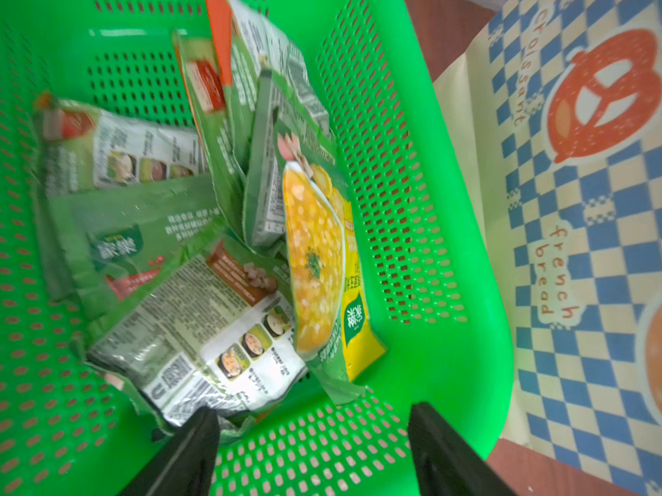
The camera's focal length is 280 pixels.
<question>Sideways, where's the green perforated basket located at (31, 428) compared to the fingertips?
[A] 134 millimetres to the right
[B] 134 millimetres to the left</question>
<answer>B</answer>
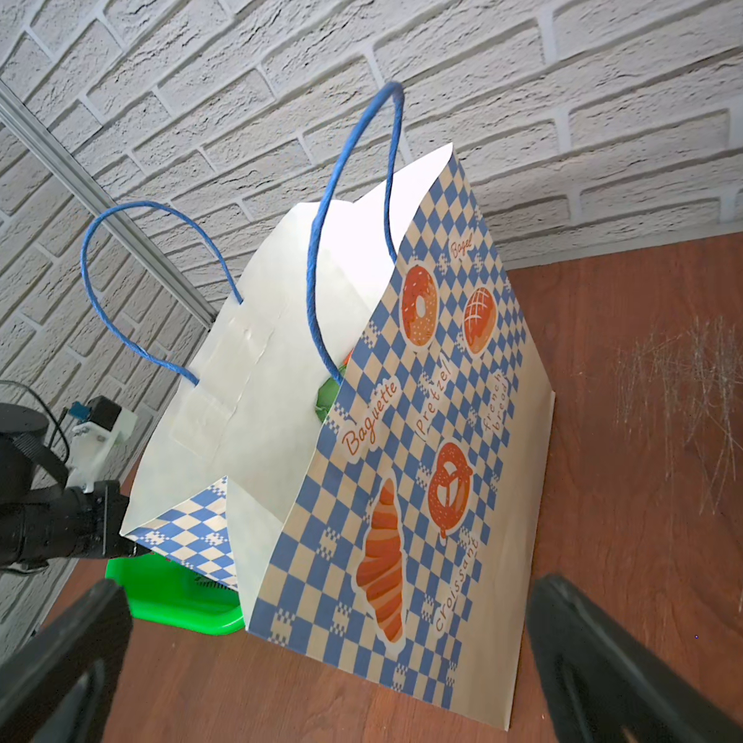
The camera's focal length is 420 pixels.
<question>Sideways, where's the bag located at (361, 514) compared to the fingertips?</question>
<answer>12 millimetres to the right</answer>
